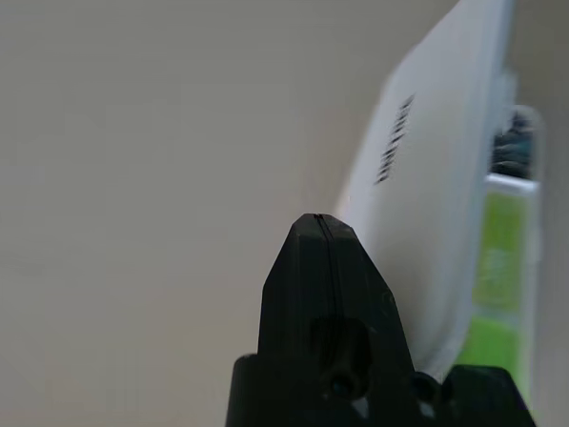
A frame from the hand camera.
The surface at column 231, row 295 lies at roughly nineteen centimetres from the camera.
Taking depth into account, the surface at column 231, row 295 and the surface at column 53, row 152 are nineteen centimetres apart.
In this image, the depth of the surface at column 568, row 64 is roughly twenty-seven centimetres.
